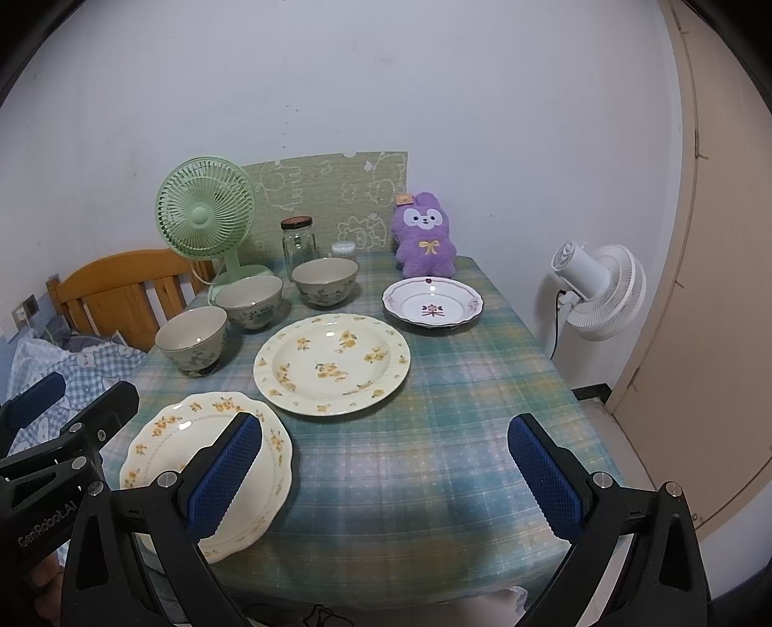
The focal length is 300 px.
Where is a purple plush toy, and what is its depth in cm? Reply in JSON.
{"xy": [419, 225], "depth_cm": 63.6}
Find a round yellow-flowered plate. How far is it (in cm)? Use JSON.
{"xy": [331, 364], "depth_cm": 41.3}
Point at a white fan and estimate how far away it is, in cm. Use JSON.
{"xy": [607, 279], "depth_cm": 61.9}
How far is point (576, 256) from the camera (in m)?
0.612
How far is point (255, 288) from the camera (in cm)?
52.6
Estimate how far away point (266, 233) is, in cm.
72.6
